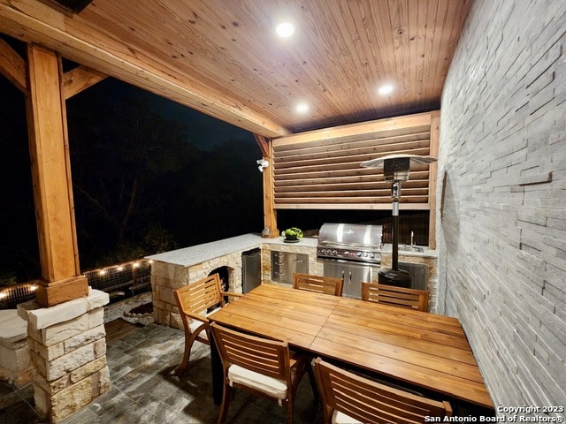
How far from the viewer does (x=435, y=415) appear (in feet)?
3.39

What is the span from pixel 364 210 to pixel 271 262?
7.11ft

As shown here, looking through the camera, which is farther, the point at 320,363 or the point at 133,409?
the point at 133,409

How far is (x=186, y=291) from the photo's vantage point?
2492mm

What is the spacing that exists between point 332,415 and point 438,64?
11.3ft

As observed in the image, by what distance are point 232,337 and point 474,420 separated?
4.57 feet

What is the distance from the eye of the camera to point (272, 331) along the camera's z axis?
180cm

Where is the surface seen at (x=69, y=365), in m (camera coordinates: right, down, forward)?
(-1.85, 1.33, 2.05)

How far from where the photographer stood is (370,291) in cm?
256

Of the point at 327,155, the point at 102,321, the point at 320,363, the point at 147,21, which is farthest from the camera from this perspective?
the point at 327,155

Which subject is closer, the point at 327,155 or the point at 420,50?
the point at 420,50

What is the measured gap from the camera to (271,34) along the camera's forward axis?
209 centimetres

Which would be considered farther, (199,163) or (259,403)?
(199,163)

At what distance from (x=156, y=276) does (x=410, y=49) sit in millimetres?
4263

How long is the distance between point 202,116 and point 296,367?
25.4 meters

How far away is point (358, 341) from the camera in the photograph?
5.47ft

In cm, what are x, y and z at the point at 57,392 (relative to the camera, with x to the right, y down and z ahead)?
(-188, 151, 199)

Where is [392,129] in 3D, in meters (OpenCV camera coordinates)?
(1.87, -1.41, 4.07)

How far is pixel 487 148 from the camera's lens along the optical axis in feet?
4.60

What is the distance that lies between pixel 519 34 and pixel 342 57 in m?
1.73

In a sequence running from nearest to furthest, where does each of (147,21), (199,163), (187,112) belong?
(147,21) < (199,163) < (187,112)

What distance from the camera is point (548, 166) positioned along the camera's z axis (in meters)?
0.81

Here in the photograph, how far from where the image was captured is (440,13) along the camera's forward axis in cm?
187
